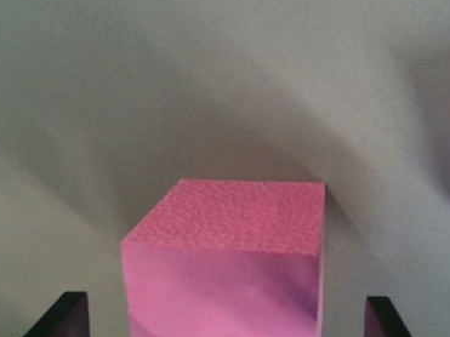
Tell the distance of the fingers tips to the pink block at pixel <222, 261>.
(A) 1.9 centimeters
(B) 3.8 centimeters
(C) 0.5 centimeters
(D) 1.0 centimeters
Answer: B
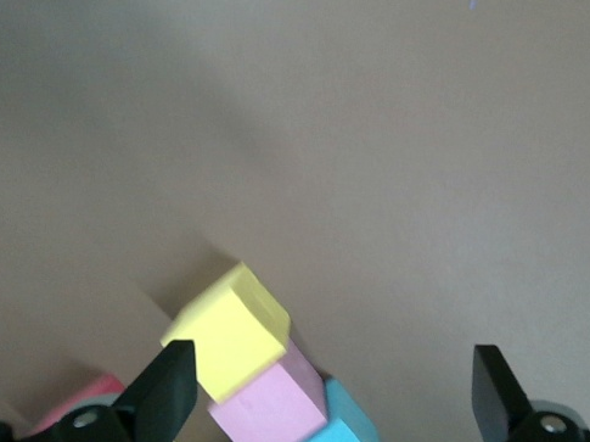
Tell the distance of the fingers tips to the yellow block at pixel <235, 322>.
(A) 17.5 centimeters
(B) 11.8 centimeters
Answer: A
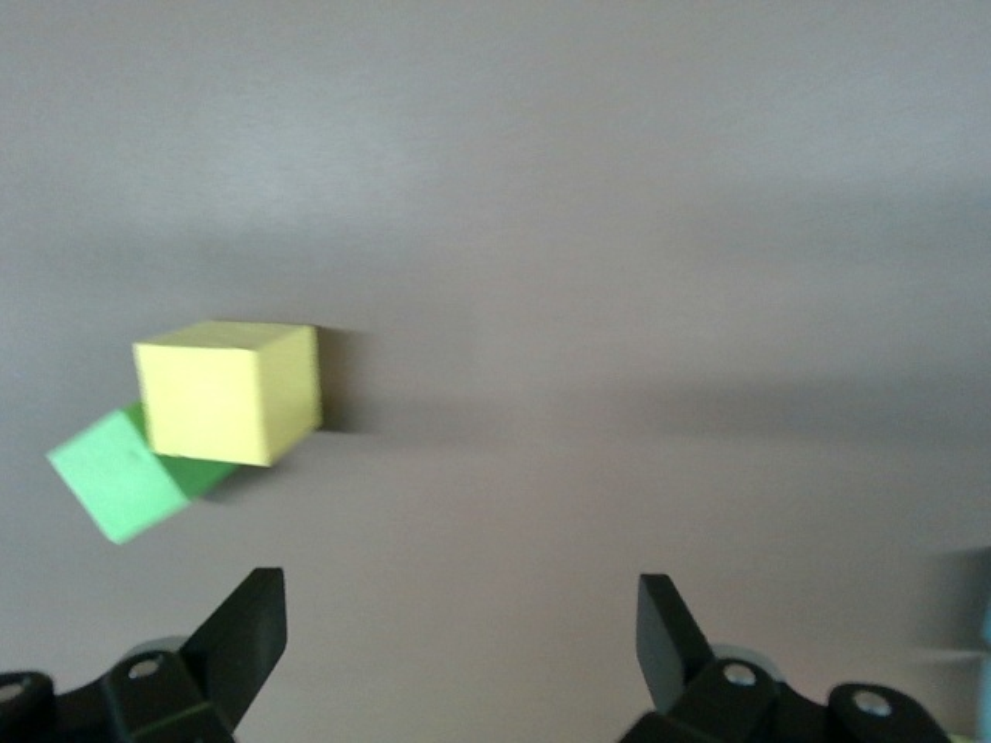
Tell the distance of the fingers tips to the yellow block at pixel <228, 387>.
(A) 10.3 centimeters
(B) 18.2 centimeters
(C) 5.8 centimeters
(D) 32.1 centimeters
Answer: B
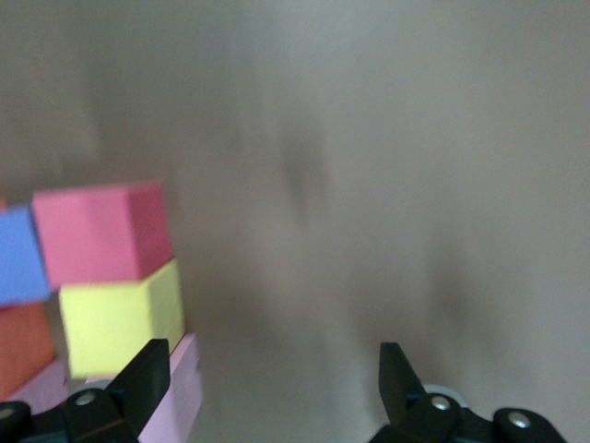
Tell the distance of the fingers tips to the pale pink block at pixel <43, 392>.
(A) 23.3 centimeters
(B) 14.6 centimeters
Answer: A
